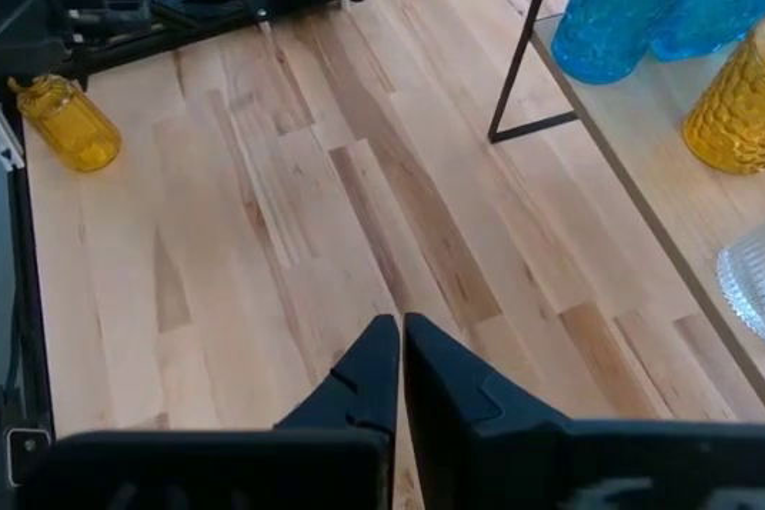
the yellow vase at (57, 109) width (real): 57 mm
